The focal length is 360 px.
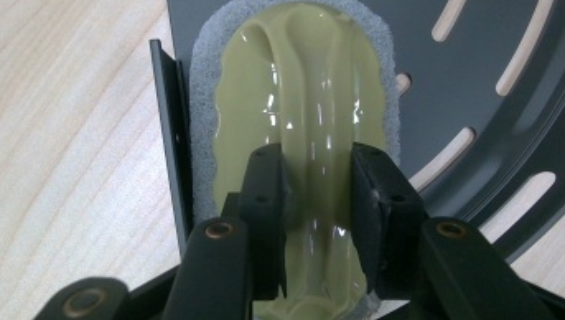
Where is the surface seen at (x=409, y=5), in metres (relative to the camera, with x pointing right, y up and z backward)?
(0.058, 0.070, -0.161)

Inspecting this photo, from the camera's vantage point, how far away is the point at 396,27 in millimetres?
161

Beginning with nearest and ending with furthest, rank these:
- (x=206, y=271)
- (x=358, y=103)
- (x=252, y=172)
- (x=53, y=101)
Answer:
(x=206, y=271) < (x=252, y=172) < (x=358, y=103) < (x=53, y=101)

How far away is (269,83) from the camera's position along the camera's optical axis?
0.362ft

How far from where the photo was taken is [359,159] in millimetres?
96

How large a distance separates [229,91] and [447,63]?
0.355 ft

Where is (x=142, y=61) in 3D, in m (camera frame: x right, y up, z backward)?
(-0.060, 0.042, -0.152)

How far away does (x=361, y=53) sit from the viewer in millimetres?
116

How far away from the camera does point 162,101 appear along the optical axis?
11.6cm

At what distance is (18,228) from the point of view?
15.4 cm

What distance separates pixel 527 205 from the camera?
0.576 feet

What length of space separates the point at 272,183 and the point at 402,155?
0.10m

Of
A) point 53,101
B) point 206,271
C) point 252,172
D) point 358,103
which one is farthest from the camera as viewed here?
point 53,101

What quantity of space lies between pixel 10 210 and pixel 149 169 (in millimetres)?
61

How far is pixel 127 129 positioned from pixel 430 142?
138 mm

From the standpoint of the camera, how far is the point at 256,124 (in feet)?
0.37

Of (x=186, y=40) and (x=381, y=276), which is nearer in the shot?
(x=381, y=276)

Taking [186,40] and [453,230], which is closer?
[453,230]

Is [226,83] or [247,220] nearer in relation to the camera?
[247,220]

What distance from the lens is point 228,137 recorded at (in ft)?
0.38

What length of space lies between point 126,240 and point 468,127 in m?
0.17

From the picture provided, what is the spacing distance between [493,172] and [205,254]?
0.16 m

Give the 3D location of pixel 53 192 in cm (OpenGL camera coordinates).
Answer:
(-9.9, -1.4, -15.4)
